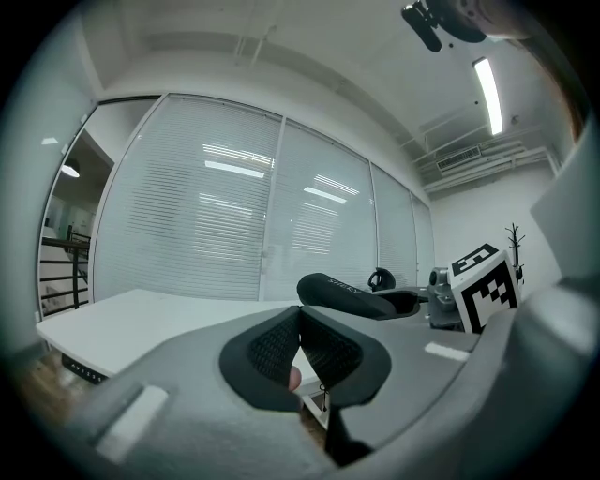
The spot at pixel column 182, row 216 — depth? Answer in cm. Leave out the unit. Answer: 66.4
The spot at pixel column 221, row 247 — depth? Answer in cm. Leave out the unit. Answer: 75.2
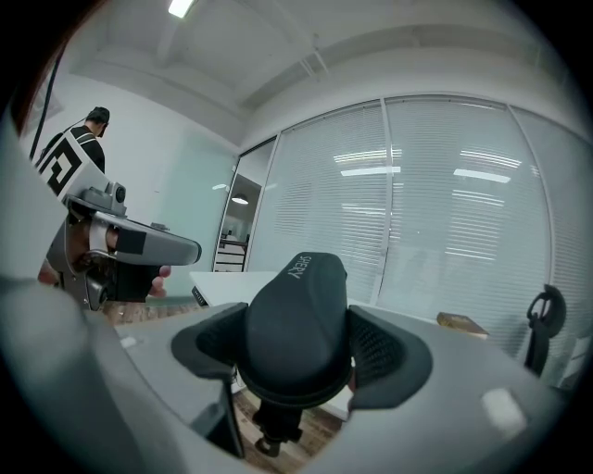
The spot at pixel column 228, row 177 — depth? Answer in cm. Leave out the unit. Answer: 187.6
The spot at pixel column 267, row 226 — depth? Answer in cm. Leave out the unit. Answer: 122.6
